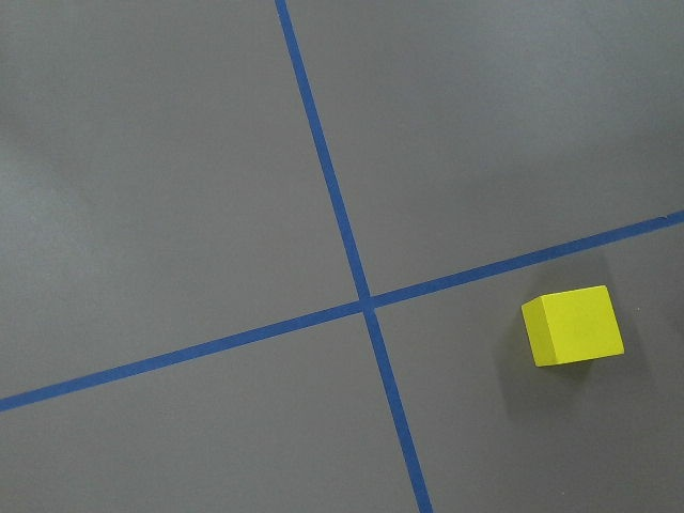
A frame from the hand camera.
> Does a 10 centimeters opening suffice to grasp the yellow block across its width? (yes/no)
Yes
